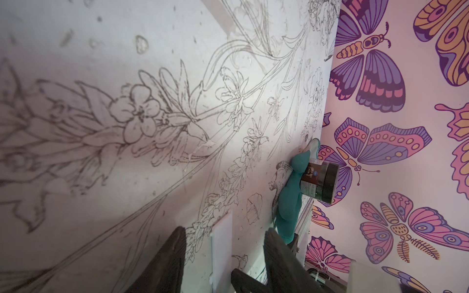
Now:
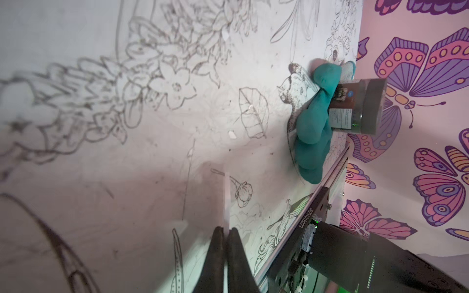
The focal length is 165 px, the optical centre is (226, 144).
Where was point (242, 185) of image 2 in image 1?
[242, 257]
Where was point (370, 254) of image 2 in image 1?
out of view
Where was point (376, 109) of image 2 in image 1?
[331, 189]
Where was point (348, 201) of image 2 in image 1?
[312, 237]
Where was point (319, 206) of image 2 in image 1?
hidden
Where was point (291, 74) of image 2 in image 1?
[277, 169]
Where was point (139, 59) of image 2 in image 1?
[206, 214]
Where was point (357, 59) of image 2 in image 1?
[323, 127]
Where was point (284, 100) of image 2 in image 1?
[272, 188]
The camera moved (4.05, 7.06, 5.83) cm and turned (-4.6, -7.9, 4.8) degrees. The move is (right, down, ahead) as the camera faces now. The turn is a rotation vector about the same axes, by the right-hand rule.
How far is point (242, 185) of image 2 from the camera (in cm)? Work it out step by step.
Same point in image 1: (242, 257)
Lens distortion: small, but non-square pixels can throw off triangulation
Depth ≈ 12.9 cm
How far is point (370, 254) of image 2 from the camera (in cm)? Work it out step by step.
Same point in image 1: out of view, so can't triangulate
Depth ≈ 18.7 cm
